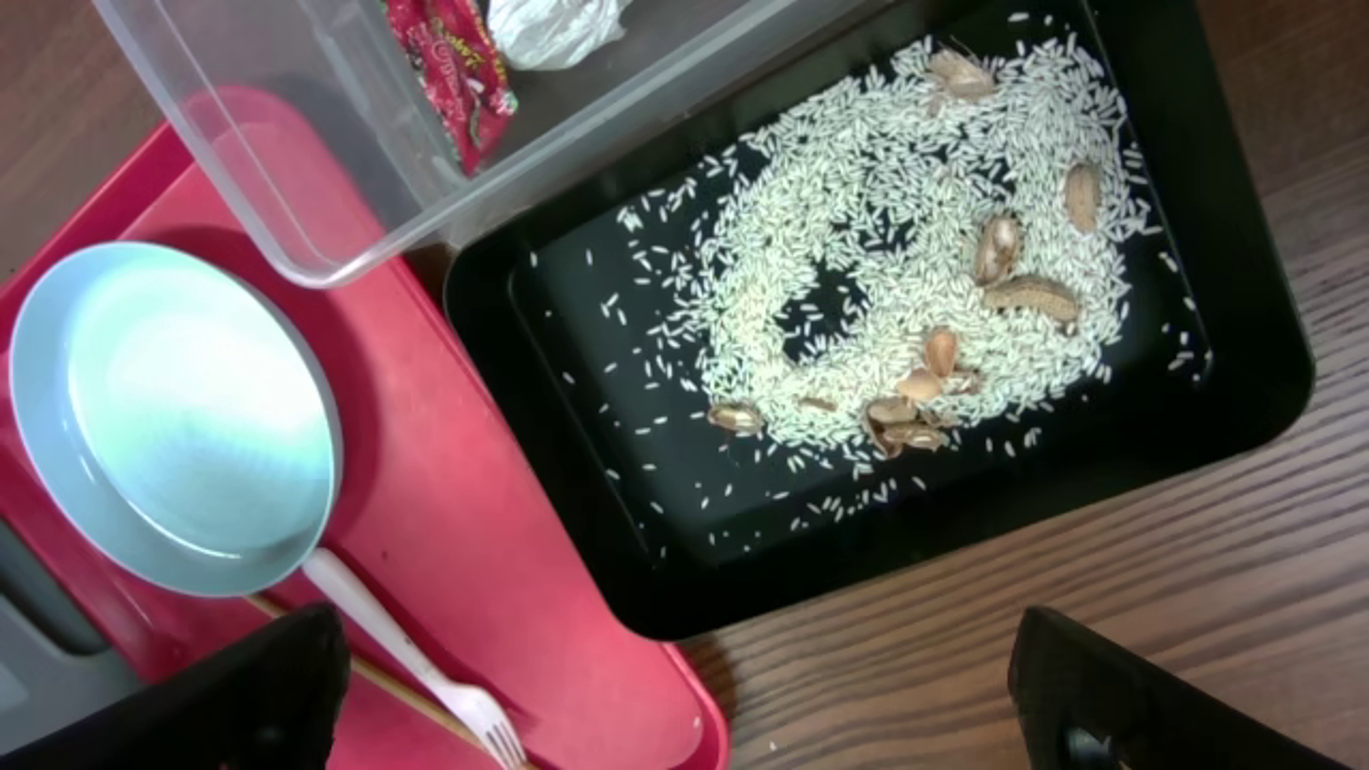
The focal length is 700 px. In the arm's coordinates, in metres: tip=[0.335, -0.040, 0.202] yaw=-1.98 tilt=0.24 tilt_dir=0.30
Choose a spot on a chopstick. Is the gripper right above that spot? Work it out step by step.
Chopstick: at (364, 666)
Spot straight below the gripper: (759, 348)
Gap right in the picture ≈ -0.207 m
Gap up in the picture ≈ -0.184 m
Picture right, in the arm's axes = (cos(yaw), sin(yaw)) = (cos(-1.98), sin(-1.98)) = (-0.398, -0.917)
Picture up, in the arm's axes = (-sin(yaw), cos(yaw)) = (0.917, -0.398)
Move = gap right × picture right + gap up × picture up = -0.207 × (-0.398, -0.917) + (-0.184) × (0.917, -0.398) = (-0.086, 0.263) m
Goal = tip + move = (0.335, -0.040) + (-0.086, 0.263) = (0.249, 0.223) m
Distance to move = √((-0.086)² + 0.263²) = 0.277 m
Lined up (within 0.02 m)? 0.277 ≥ 0.02, so no
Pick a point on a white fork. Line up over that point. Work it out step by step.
White fork: at (467, 702)
Spot straight below the gripper: (759, 348)
Gap right in the picture ≈ -0.149 m
Gap up in the picture ≈ -0.197 m
Picture right, in the arm's axes = (cos(yaw), sin(yaw)) = (cos(-1.98), sin(-1.98)) = (-0.398, -0.917)
Picture up, in the arm's axes = (-sin(yaw), cos(yaw)) = (0.917, -0.398)
Move = gap right × picture right + gap up × picture up = -0.149 × (-0.398, -0.917) + (-0.197) × (0.917, -0.398) = (-0.121, 0.215) m
Goal = tip + move = (0.335, -0.040) + (-0.121, 0.215) = (0.214, 0.175) m
Distance to move = √((-0.121)² + 0.215²) = 0.247 m
Already lined up (within 0.02 m)? 0.247 ≥ 0.02, so no
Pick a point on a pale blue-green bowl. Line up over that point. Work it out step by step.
Pale blue-green bowl: at (167, 386)
Spot straight below the gripper: (759, 348)
Gap right in the picture ≈ -0.302 m
Gap up in the picture ≈ -0.031 m
Picture right, in the arm's axes = (cos(yaw), sin(yaw)) = (cos(-1.98), sin(-1.98)) = (-0.398, -0.917)
Picture up, in the arm's axes = (-sin(yaw), cos(yaw)) = (0.917, -0.398)
Move = gap right × picture right + gap up × picture up = -0.302 × (-0.398, -0.917) + (-0.031) × (0.917, -0.398) = (0.092, 0.289) m
Goal = tip + move = (0.335, -0.040) + (0.092, 0.289) = (0.427, 0.249) m
Distance to move = √(0.092² + 0.289²) = 0.303 m
Already lined up (within 0.02 m)? 0.303 ≥ 0.02, so no
